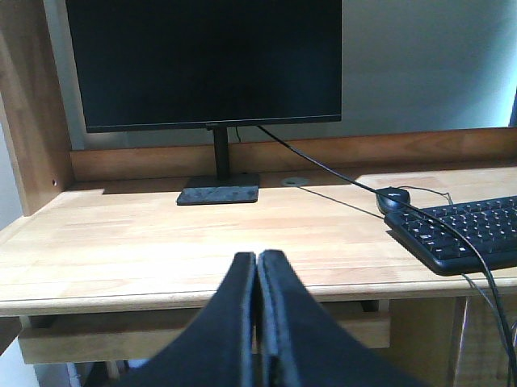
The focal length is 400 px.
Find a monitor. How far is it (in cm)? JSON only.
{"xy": [201, 64], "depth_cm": 79.9}
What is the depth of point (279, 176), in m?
0.984
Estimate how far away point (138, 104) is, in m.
0.824
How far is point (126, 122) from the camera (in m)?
0.836
